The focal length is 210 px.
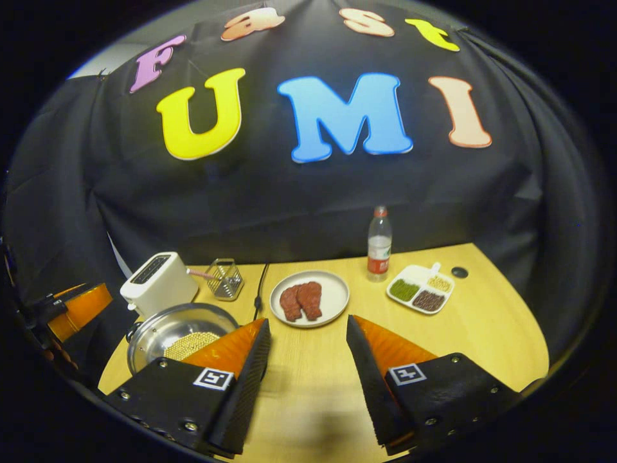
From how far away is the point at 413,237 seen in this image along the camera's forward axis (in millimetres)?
635

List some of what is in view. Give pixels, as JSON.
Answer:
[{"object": "desk", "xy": [468, 328]}]

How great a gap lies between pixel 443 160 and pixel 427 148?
0.070 m

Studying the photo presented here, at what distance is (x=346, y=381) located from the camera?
29.3cm

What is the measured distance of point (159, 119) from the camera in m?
0.436

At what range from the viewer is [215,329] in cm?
36.1

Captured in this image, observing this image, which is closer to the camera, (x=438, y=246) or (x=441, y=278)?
(x=441, y=278)

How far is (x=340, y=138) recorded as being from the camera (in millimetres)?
515

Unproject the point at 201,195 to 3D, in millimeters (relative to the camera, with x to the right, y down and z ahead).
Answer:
(-338, -133, 583)

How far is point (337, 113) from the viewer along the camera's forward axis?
48.1 cm

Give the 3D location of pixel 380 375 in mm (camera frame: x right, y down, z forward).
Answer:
(34, 74, 68)

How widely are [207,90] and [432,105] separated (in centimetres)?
67.2

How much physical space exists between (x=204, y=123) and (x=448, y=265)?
2.921 ft

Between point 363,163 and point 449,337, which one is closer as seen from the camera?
point 449,337

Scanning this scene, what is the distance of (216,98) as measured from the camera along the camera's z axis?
0.427 meters

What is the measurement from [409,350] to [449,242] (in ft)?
2.328

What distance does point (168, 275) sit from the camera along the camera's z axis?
448 mm

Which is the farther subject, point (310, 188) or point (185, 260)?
point (185, 260)
